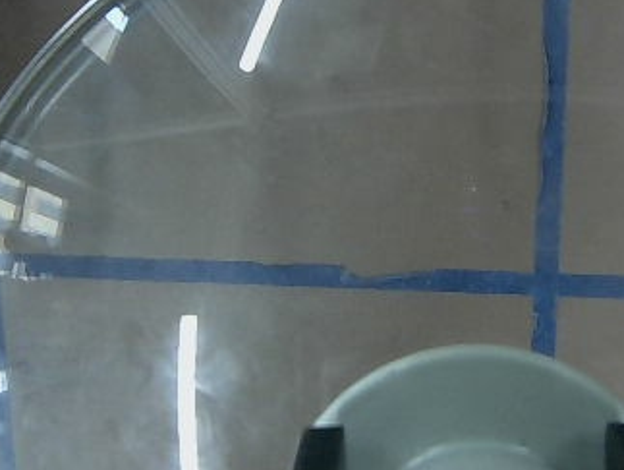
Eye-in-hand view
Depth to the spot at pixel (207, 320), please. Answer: 367 mm
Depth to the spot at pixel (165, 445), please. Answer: 362 mm
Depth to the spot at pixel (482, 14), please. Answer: 328 mm
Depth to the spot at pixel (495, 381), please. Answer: 155 mm
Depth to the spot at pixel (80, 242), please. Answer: 347 mm
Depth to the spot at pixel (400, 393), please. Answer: 157 mm
